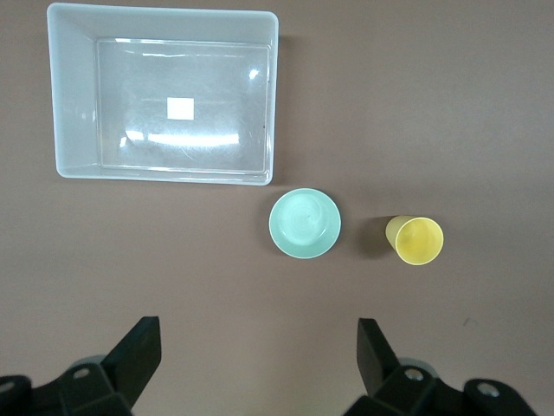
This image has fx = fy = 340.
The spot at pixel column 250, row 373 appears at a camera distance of 656 millimeters.
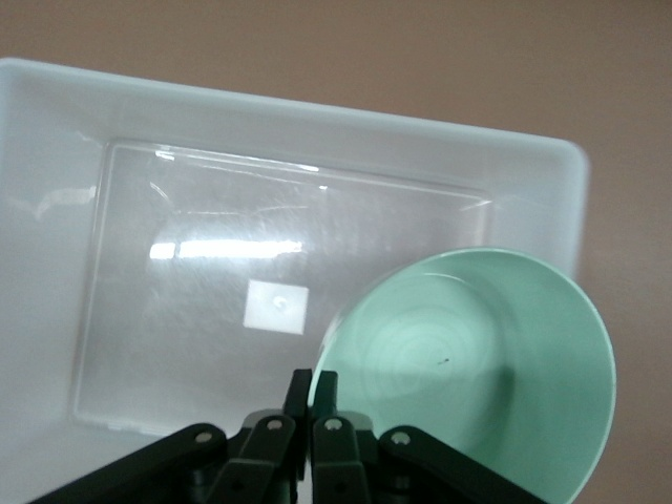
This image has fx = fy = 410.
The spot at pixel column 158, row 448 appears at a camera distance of 105 millimeters.
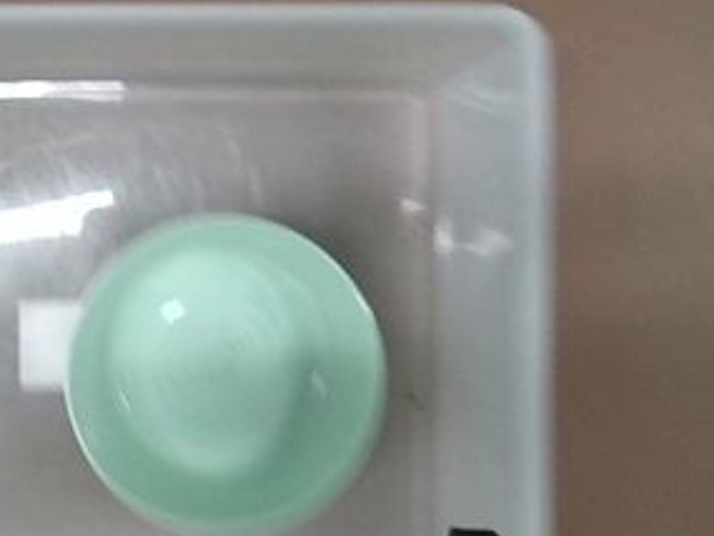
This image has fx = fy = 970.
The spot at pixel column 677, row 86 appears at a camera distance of 445 millimeters.
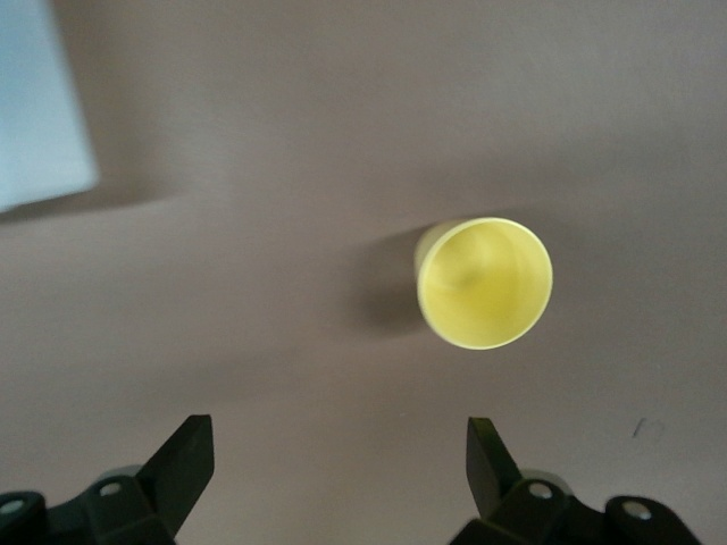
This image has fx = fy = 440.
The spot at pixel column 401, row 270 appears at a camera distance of 331 millimeters.
